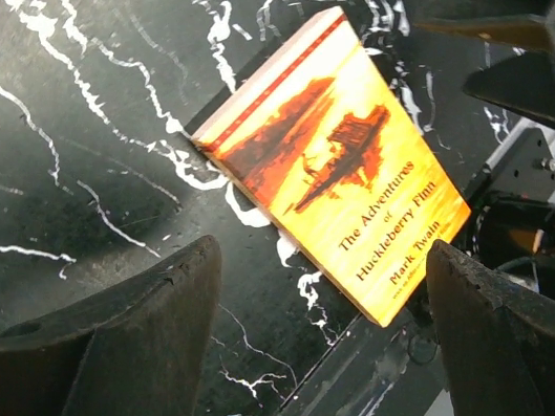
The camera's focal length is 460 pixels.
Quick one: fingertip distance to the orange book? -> 11 cm.
